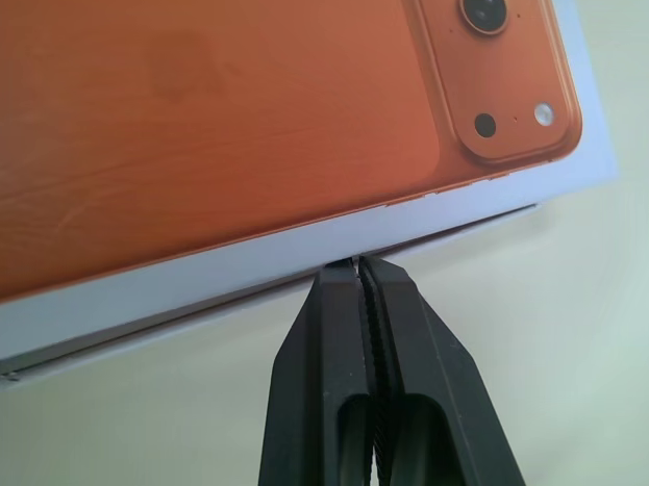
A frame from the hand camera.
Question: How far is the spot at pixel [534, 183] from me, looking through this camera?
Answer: 4.3 inches

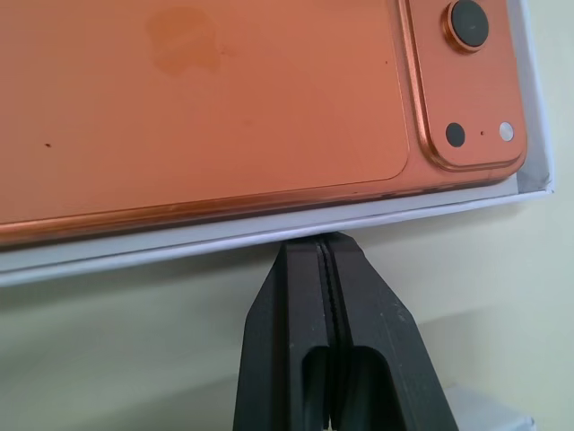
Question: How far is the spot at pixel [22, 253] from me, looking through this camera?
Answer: 2.8 inches

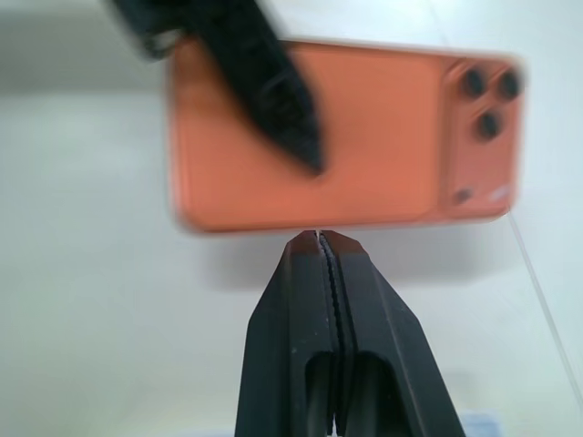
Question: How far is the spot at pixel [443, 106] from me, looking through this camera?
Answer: 5.8 inches

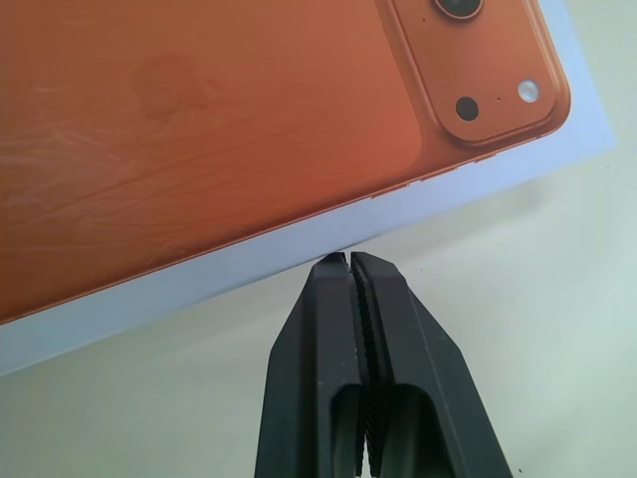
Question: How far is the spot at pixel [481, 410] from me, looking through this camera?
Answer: 2.3 inches

